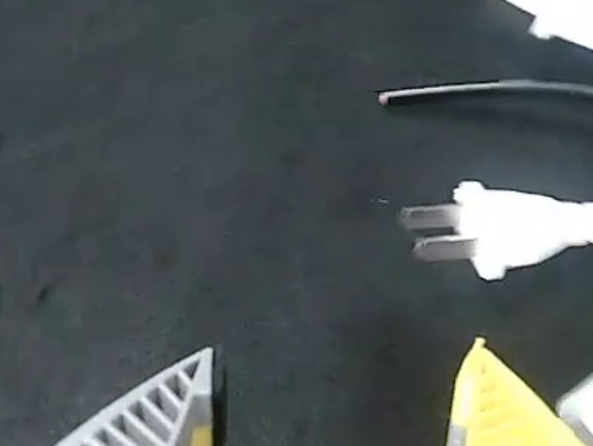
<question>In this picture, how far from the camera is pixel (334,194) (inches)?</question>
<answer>approx. 7.3 inches</answer>
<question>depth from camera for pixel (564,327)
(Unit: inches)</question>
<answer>approx. 6.9 inches</answer>
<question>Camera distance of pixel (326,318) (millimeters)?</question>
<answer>approx. 178 millimeters</answer>
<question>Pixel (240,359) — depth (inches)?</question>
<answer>approx. 7.0 inches</answer>
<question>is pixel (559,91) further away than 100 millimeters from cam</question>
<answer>yes</answer>
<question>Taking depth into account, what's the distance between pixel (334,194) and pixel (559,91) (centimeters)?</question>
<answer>approx. 6.2 centimeters</answer>
